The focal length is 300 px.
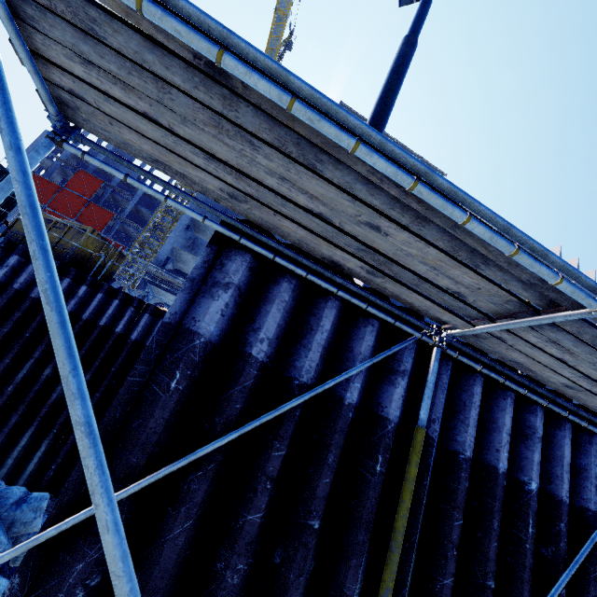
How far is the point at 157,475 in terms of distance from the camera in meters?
2.14

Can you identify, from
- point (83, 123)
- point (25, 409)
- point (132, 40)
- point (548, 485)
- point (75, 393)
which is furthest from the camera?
point (25, 409)

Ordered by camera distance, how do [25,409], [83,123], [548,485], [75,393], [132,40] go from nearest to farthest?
[75,393] → [132,40] → [83,123] → [548,485] → [25,409]

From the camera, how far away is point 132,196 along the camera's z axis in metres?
53.6

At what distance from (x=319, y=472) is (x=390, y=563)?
35.8 inches

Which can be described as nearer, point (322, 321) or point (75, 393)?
point (75, 393)

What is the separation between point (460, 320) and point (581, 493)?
120 inches

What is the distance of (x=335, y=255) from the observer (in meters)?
2.63

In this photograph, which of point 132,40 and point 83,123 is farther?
point 83,123

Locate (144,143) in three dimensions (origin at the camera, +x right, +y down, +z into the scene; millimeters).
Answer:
(-1162, -1169, 2246)

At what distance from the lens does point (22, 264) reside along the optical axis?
9023 millimetres

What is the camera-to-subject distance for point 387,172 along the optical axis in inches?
57.9

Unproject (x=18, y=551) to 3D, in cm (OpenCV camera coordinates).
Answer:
(-170, 154, 182)

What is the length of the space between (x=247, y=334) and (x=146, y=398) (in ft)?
3.12

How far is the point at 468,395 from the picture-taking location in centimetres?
338

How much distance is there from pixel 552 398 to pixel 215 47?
474cm

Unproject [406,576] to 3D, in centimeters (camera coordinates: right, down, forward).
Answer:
(95, 247, 264)

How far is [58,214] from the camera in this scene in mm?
43406

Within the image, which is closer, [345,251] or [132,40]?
[132,40]

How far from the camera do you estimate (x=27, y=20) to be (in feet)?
5.51

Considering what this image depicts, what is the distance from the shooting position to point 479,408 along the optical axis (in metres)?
3.53

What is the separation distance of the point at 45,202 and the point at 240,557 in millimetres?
56878

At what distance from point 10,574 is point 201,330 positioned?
23.5 ft
